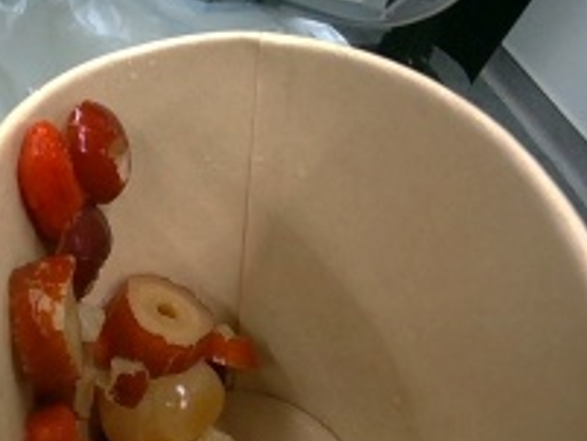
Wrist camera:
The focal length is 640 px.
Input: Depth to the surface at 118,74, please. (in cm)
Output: 9.1cm
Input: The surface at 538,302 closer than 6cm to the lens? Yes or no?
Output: no
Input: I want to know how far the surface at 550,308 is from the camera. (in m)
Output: 0.084m
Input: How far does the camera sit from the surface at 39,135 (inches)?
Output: 3.2in
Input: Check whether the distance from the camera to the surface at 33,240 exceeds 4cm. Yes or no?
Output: yes
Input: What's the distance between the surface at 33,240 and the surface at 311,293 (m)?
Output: 0.068m
